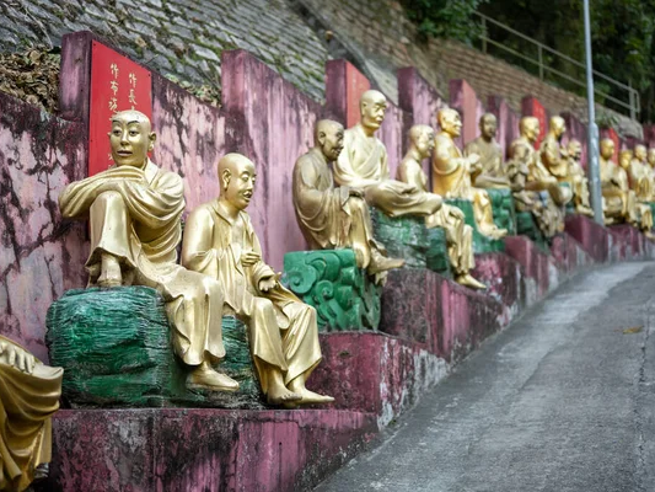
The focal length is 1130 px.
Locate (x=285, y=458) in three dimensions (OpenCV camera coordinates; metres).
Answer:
(-0.23, 1.15, 6.14)

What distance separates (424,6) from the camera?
1812 centimetres

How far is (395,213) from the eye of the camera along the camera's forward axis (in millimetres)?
9107

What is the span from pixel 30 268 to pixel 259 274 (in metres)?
1.37

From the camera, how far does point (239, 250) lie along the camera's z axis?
6.77 metres

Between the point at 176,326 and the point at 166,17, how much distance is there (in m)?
5.59

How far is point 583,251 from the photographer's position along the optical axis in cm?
1448

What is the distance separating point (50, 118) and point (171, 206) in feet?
2.88

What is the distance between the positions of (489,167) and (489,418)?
5973 mm

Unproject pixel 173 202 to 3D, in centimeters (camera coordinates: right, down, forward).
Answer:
(-85, -24, 624)

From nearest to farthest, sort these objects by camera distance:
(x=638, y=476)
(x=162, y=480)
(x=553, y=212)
(x=162, y=480) → (x=638, y=476) → (x=553, y=212)

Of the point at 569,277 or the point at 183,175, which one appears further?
the point at 569,277

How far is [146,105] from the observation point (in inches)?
290

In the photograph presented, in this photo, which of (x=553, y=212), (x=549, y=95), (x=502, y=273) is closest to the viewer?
(x=502, y=273)

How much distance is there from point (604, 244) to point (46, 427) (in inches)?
465

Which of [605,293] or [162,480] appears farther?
[605,293]

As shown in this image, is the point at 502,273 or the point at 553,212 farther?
the point at 553,212

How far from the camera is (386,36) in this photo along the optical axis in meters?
16.7

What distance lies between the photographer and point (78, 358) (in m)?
5.45

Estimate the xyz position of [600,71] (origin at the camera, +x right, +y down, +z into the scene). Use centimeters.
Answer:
(566, -361, 2349)

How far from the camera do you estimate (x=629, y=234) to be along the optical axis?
1662 centimetres

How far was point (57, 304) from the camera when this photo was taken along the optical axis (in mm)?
5534

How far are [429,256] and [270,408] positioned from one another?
3.32 meters
